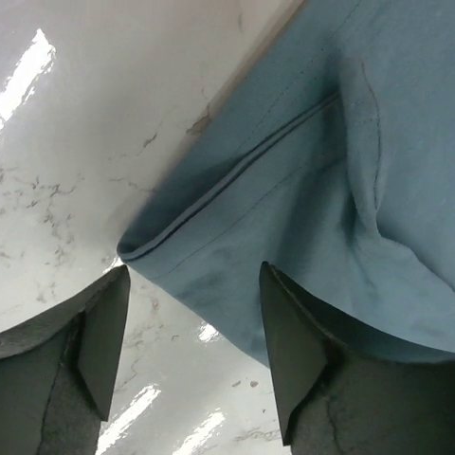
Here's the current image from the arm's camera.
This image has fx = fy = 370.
depth of the cloth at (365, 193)
Roughly is fine. Spell it out. One hundred thirty-six millimetres.
Lateral offset direction of the cloth relative to the TCP: left or right? Right.
